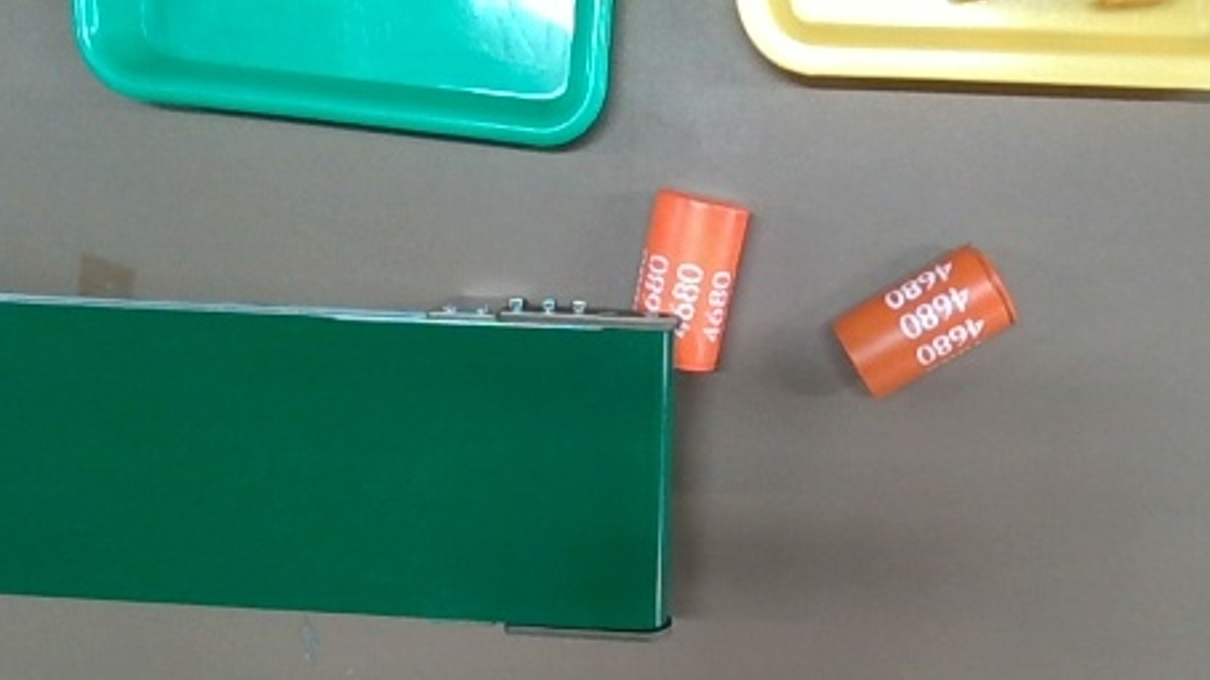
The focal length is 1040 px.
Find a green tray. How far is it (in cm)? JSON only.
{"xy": [462, 22], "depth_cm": 49.8}
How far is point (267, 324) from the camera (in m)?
0.48
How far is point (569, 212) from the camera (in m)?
0.52
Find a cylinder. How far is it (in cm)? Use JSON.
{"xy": [947, 308], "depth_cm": 49.4}
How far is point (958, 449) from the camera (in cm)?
55.2
